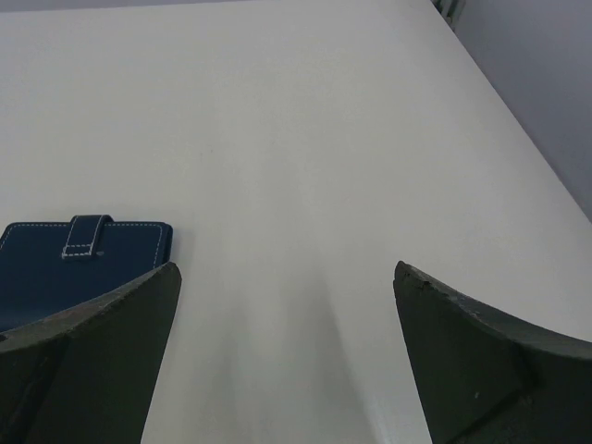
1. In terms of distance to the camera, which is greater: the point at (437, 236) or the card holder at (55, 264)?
the point at (437, 236)
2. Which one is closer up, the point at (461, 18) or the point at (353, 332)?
the point at (353, 332)
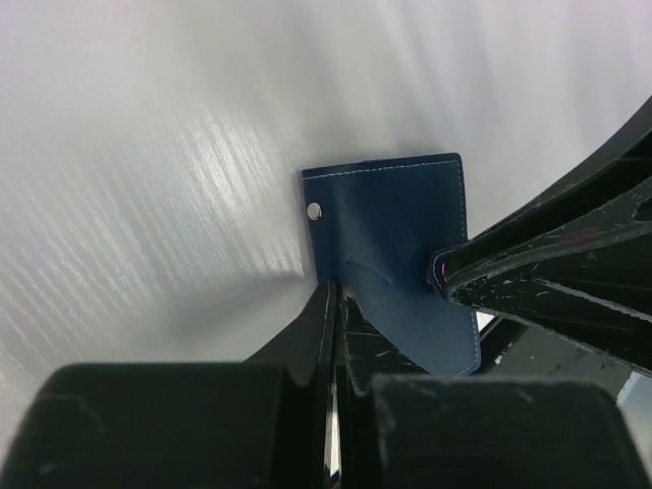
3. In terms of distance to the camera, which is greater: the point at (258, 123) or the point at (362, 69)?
the point at (362, 69)
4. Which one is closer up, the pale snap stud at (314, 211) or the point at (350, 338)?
the point at (350, 338)
